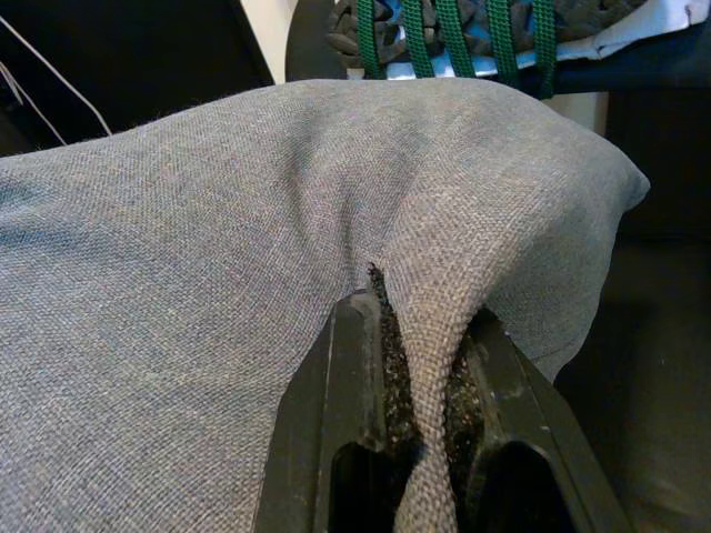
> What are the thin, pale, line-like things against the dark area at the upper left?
They look like thin cables or cords.
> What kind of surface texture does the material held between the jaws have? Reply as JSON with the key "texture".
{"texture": "coarse woven"}
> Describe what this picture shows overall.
A black two-jawed gripper is pinching a fold of grey woven fabric, which spreads across most of the view. Behind it is something dark with green cords across it, and there are dark surfaces on both sides. Thin pale cables show at the upper left.
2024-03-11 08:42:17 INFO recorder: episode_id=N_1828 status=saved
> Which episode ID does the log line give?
N_1828
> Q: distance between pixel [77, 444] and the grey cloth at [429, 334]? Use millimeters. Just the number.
59
